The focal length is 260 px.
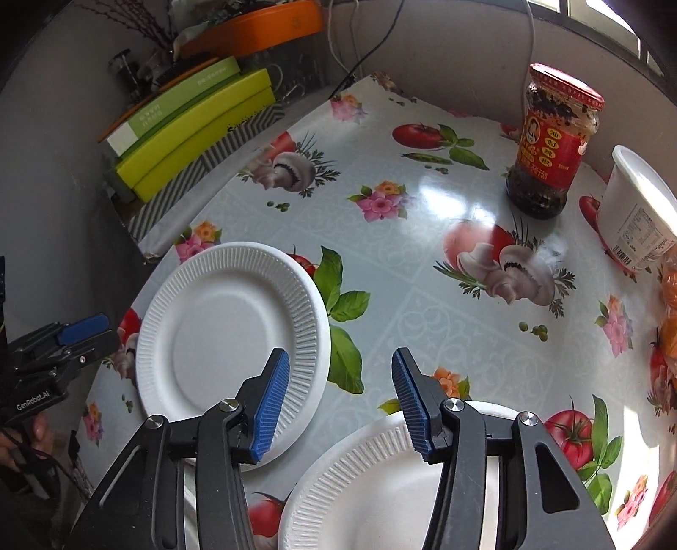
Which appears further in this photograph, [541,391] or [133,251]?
[133,251]

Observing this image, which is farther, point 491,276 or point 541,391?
point 491,276

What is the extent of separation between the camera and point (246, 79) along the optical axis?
0.941 ft

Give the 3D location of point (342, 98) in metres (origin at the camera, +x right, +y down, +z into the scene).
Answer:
(0.006, -0.252, 0.281)

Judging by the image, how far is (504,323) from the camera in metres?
0.15

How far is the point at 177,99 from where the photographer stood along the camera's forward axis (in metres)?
0.25

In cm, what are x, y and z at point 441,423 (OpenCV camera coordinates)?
(3.1, 4.1, 6.5)

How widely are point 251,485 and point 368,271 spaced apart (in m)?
0.17

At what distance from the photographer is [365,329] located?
0.17 m

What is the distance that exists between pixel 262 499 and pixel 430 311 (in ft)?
0.56

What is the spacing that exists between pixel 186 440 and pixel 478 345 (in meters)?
0.16

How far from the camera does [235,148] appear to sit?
350mm

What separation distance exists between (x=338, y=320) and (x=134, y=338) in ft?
0.69

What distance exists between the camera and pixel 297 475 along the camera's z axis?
0.13m

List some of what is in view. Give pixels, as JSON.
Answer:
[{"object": "white tub", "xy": [635, 212]}, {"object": "red-labelled sauce jar", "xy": [550, 148]}]

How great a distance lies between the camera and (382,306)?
17.5 cm

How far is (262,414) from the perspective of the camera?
7.6cm

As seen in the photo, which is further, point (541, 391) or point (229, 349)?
point (229, 349)
